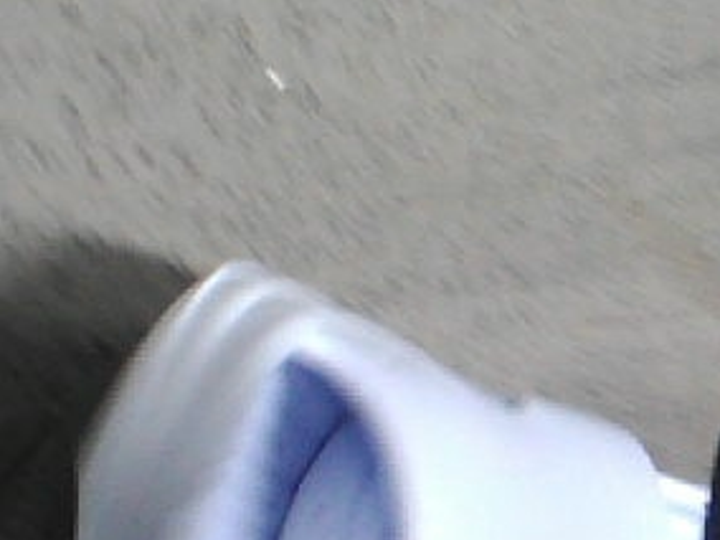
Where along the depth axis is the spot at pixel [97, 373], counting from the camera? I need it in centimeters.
20.8 centimeters
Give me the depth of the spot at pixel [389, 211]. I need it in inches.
11.2 inches
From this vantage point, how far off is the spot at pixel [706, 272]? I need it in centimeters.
45.0 centimeters
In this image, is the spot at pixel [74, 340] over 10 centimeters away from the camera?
yes
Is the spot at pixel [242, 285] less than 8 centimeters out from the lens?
no
